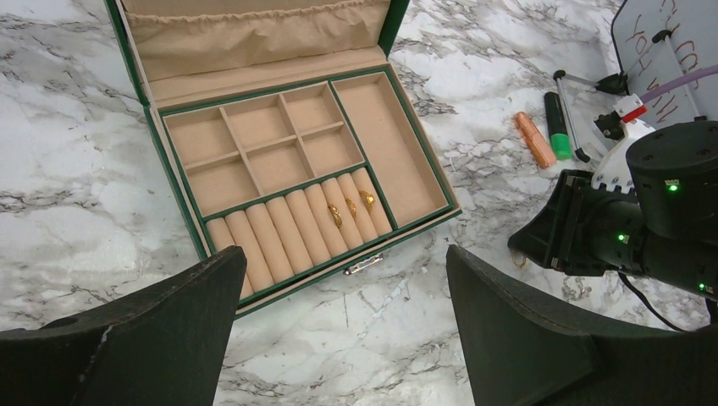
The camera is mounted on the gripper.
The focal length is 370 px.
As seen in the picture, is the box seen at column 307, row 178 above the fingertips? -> Yes.
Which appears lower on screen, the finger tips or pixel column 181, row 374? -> Pixel column 181, row 374 is lower in the photo.
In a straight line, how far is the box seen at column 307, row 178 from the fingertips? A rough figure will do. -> The box is 18 centimeters away.
